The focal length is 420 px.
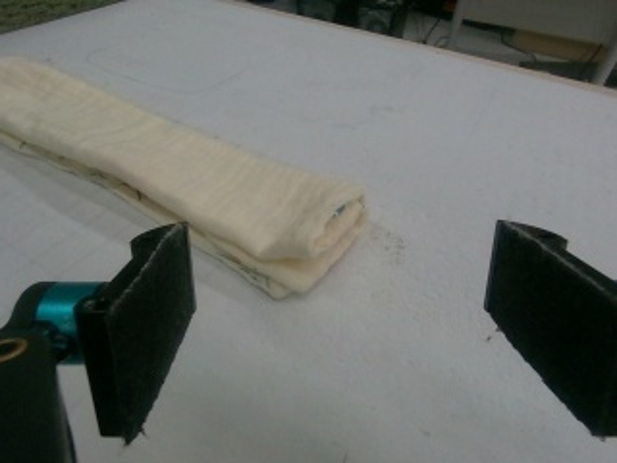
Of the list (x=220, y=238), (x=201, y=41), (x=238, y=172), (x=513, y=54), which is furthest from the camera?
(x=513, y=54)

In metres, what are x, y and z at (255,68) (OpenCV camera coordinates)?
(-0.049, -0.151, 0.386)

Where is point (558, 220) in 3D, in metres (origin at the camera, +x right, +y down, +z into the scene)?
(0.147, -0.006, 0.250)

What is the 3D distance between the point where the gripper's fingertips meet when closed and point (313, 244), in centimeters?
6.7

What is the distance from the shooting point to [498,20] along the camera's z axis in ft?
5.519

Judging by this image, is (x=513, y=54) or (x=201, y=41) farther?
(x=513, y=54)

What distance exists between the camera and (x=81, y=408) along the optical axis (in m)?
0.154

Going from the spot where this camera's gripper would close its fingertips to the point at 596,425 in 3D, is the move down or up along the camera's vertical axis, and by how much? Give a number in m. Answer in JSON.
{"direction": "down", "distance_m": 0.026}

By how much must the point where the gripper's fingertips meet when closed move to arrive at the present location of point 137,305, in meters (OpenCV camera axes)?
(-0.036, 0.007, -0.039)

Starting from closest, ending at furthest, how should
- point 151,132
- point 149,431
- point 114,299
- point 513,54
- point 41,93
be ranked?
1. point 114,299
2. point 149,431
3. point 151,132
4. point 41,93
5. point 513,54

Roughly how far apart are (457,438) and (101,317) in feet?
0.465

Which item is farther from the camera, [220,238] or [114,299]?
[220,238]

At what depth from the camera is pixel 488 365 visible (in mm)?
178

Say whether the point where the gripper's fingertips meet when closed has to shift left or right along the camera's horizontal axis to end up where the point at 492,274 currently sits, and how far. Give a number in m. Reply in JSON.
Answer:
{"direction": "right", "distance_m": 0.042}

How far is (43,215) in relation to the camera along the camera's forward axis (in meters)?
0.228

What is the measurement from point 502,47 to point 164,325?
2.742 m

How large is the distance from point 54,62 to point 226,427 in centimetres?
37.8

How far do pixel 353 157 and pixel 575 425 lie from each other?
0.627 feet

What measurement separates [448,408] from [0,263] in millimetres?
216

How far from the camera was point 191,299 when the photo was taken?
106 mm

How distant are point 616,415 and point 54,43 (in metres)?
0.505

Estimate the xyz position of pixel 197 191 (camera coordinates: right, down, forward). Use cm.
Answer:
(-5.7, -2.0, 21.5)

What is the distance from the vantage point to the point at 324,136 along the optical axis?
0.305 m

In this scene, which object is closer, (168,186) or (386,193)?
(168,186)

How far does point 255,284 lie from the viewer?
0.201m

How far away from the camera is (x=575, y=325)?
7.6 cm

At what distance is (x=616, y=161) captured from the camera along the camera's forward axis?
0.991ft
